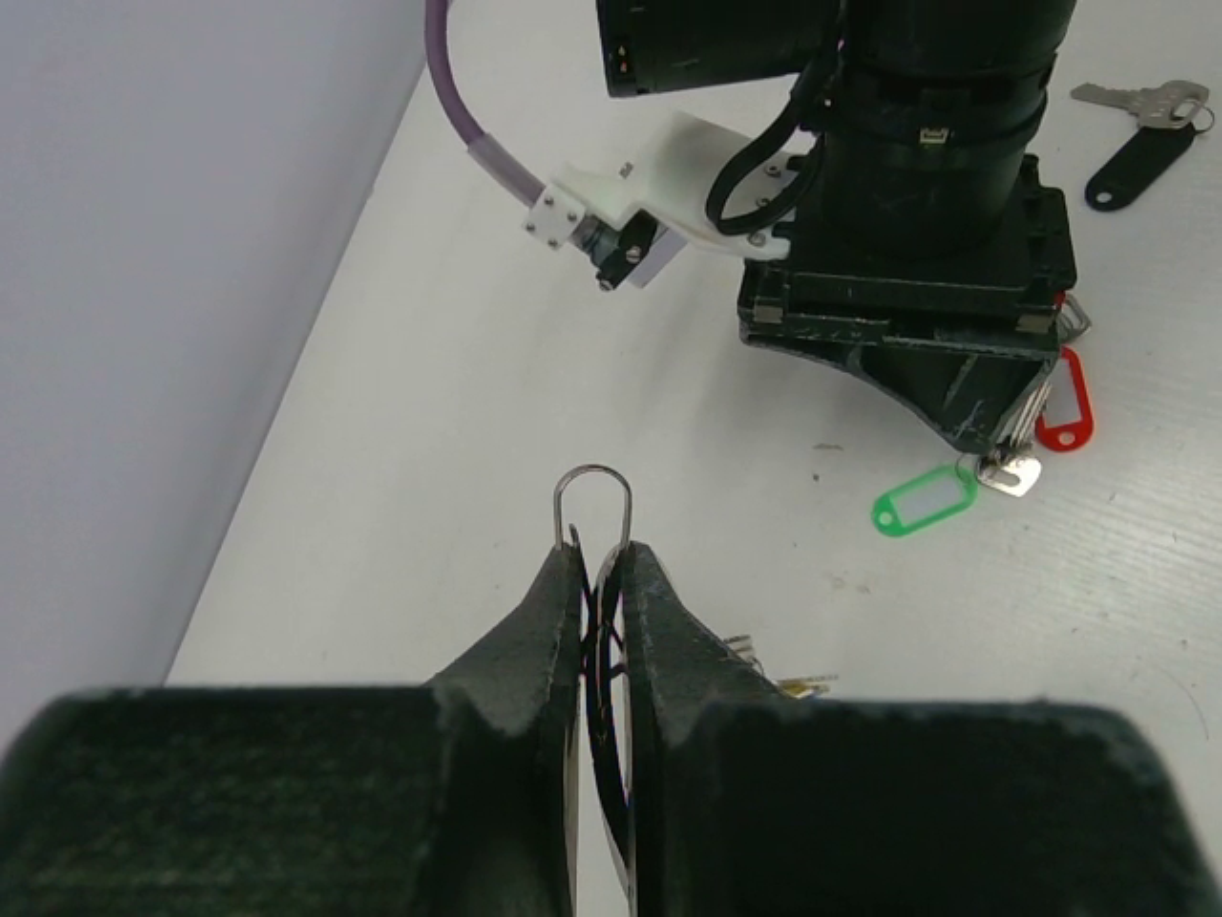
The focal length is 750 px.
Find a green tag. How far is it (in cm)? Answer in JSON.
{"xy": [940, 495], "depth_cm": 34.5}
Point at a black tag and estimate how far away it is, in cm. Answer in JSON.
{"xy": [1156, 148], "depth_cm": 32.6}
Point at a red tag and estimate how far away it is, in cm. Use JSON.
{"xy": [1058, 434], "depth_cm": 32.3}
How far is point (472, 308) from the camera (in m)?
0.544
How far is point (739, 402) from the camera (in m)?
0.412
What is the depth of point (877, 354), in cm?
27.4
